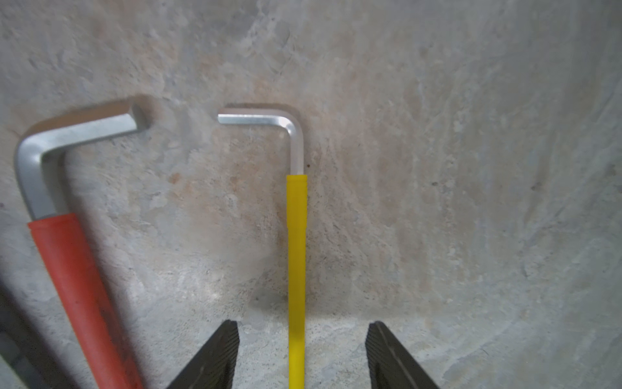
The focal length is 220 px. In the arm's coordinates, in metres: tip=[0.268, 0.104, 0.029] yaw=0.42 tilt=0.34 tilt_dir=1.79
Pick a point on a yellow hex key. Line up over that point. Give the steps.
Yellow hex key: at (262, 116)
Going straight down, the gripper lands at: (302, 308)
Offset right in the picture ≈ -0.019 m
Offset up in the picture ≈ 0.085 m
Picture right, in the arm's axes = (cos(yaw), sin(yaw)) = (cos(0.42), sin(0.42)) = (0.913, 0.408)
Picture up, in the arm's axes = (-sin(yaw), cos(yaw)) = (-0.408, 0.913)
Move = offset right × picture right + offset up × picture up = -0.019 × (0.913, 0.408) + 0.085 × (-0.408, 0.913) = (-0.052, 0.070) m
Goal = tip + move = (0.268, 0.104) + (-0.052, 0.070) = (0.216, 0.174) m
Distance to move = √((-0.052)² + 0.070²) = 0.087 m
Lined up before the move (within 0.02 m)? 0.087 ≥ 0.02, so no
